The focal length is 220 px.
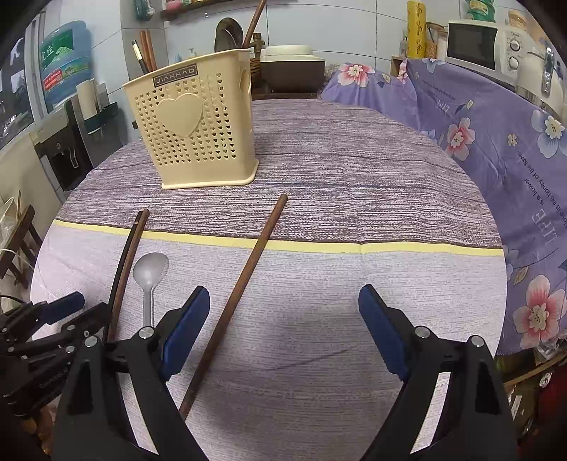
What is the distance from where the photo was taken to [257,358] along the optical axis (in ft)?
0.394

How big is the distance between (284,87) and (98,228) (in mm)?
713

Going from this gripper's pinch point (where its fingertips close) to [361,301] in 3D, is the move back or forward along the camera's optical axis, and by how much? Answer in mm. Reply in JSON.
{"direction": "back", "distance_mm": 21}

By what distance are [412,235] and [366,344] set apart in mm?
111

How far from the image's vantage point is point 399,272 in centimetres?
15.4

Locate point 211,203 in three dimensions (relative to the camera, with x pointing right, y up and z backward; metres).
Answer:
(-0.081, 0.028, -0.231)

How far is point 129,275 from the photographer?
0.167 m

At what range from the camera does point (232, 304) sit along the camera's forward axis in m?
0.147

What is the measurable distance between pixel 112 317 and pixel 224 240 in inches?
5.06

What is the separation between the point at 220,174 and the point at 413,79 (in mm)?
1027

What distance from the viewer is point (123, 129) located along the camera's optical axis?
0.771 meters

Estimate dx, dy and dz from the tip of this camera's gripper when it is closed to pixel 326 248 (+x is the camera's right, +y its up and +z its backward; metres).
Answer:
(0.034, 0.020, -0.050)

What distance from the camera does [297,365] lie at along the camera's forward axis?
11.5 centimetres

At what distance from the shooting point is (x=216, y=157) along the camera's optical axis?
228mm

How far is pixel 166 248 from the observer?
0.189m

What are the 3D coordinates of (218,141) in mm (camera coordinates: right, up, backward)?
(-70, 94, -214)

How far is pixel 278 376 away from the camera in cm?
11.1

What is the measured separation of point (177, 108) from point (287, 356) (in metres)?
0.239

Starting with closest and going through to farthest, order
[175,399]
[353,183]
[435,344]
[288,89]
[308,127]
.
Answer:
[435,344], [175,399], [353,183], [308,127], [288,89]

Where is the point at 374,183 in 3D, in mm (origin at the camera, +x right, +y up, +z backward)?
(106, 53, -238)

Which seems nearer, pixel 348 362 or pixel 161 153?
pixel 348 362

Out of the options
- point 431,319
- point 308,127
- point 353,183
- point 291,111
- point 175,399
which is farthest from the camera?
point 291,111

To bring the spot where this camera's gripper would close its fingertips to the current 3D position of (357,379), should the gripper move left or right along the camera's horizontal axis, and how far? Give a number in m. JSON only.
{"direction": "right", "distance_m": 0.043}

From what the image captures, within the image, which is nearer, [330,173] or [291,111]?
[330,173]

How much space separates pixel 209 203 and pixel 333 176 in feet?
0.486

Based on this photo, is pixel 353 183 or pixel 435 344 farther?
pixel 353 183

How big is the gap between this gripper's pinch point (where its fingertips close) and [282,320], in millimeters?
27
